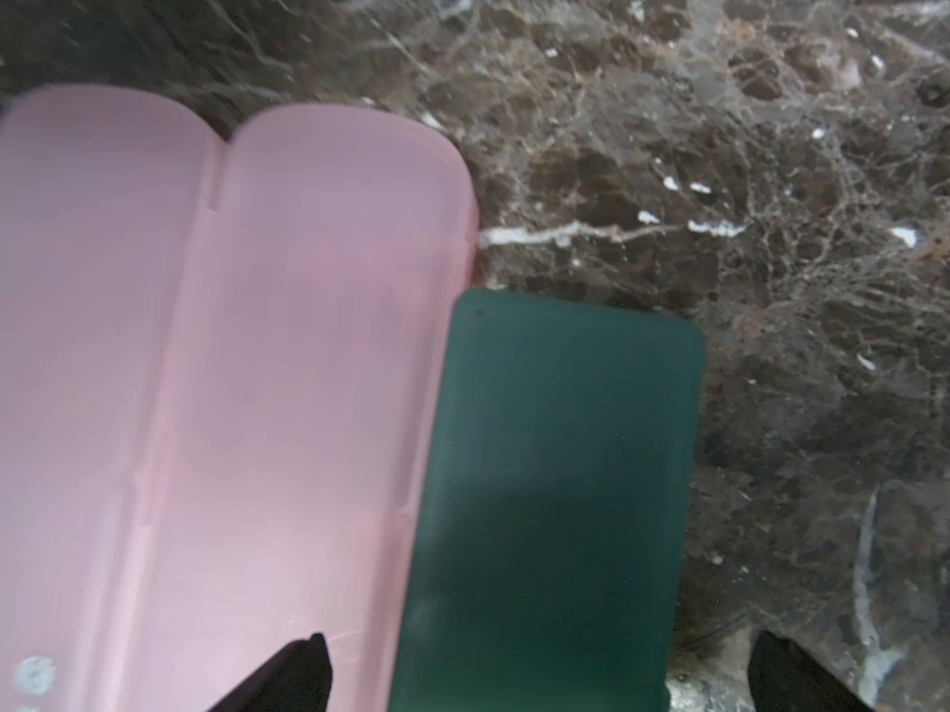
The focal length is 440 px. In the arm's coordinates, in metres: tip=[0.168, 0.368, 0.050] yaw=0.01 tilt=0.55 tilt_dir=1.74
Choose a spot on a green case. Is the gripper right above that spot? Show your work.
Green case: at (529, 696)
Spot straight below the gripper: (541, 629)
Gap right in the picture ≈ -0.003 m
Gap up in the picture ≈ -0.015 m
Picture right, in the arm's axes = (cos(yaw), sin(yaw)) = (cos(0.01), sin(0.01)) = (1.000, 0.010)
Picture up, in the arm's axes = (-sin(yaw), cos(yaw)) = (-0.010, 1.000)
Move = gap right × picture right + gap up × picture up = -0.003 × (1.000, 0.010) + (-0.015) × (-0.010, 1.000) = (-0.003, -0.015) m
New position = tip + move = (0.168, 0.368) + (-0.003, -0.015) = (0.165, 0.353) m
Distance to move = √((-0.003)² + (-0.015)²) = 0.015 m
Lined up (within 0.02 m)? 0.015 < 0.02, so yes
